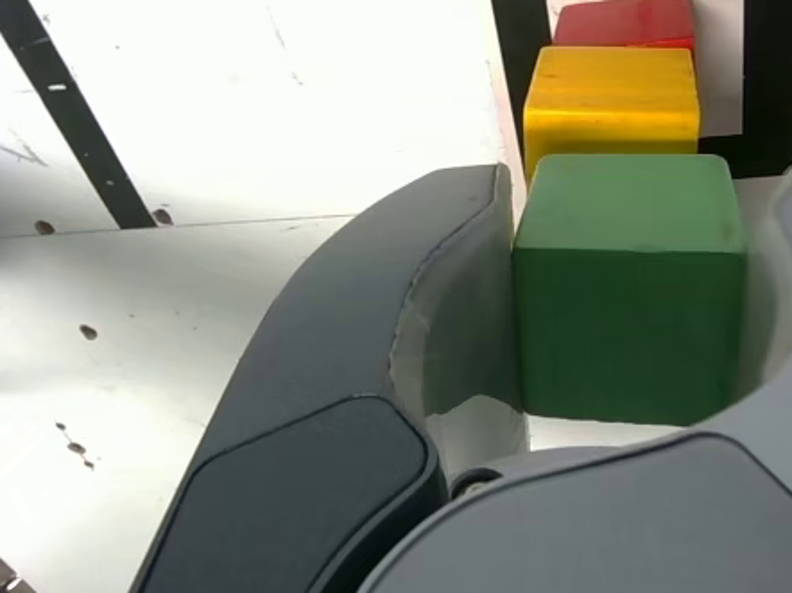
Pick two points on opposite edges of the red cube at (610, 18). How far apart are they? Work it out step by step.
Physical span ≈ 4.2 cm
Edges: (560, 17), (693, 22)
Span in pixels = sqrt((693 - 560)^2 + (22 - 17)^2) = 133 px
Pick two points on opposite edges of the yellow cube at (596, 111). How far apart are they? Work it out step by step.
Physical span ≈ 3.8 cm
Edges: (525, 114), (699, 108)
Span in pixels = sqrt((699 - 525)^2 + (114 - 108)^2) = 174 px
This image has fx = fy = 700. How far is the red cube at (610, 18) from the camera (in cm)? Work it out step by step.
Distance from the camera = focal length * physical span / span in pixels = 700 * 4.2 / 133 = 22.1 cm
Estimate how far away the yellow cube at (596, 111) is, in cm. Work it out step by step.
Distance from the camera = focal length * physical span / span in pixels = 700 * 3.8 / 174 = 15.3 cm
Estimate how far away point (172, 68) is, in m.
0.26
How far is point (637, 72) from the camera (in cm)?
17.1
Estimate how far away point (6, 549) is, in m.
0.53
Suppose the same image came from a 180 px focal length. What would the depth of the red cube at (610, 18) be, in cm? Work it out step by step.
Distance from the camera = focal length * physical span / span in pixels = 180 * 4.2 / 133 = 5.7 cm
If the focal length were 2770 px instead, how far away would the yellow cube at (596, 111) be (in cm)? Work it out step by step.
Distance from the camera = focal length * physical span / span in pixels = 2770 * 3.8 / 174 = 60.5 cm
